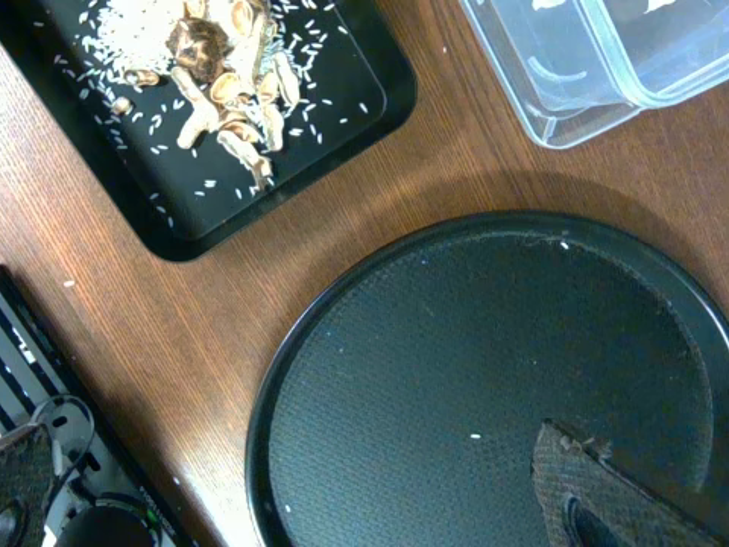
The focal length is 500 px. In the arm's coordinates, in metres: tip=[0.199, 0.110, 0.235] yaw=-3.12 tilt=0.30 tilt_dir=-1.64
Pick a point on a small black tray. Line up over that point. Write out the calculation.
Small black tray: at (181, 221)
Where the gripper would land: (288, 264)
Error right in the picture ≈ -0.072 m
Error up in the picture ≈ 0.030 m
Picture right, in the arm's axes = (cos(yaw), sin(yaw)) = (cos(-3.12), sin(-3.12)) = (-1.000, -0.022)
Picture up, in the arm's axes = (-sin(yaw), cos(yaw)) = (0.022, -1.000)
Move = error right × picture right + error up × picture up = -0.072 × (-1.000, -0.022) + 0.030 × (0.022, -1.000) = (0.073, -0.028) m
Target = tip + move = (0.199, 0.110) + (0.073, -0.028) = (0.272, 0.082) m
Distance to move = √(0.073² + (-0.028)²) = 0.078 m
Lined up before the move (within 0.02 m)? 0.078 ≥ 0.02, so no
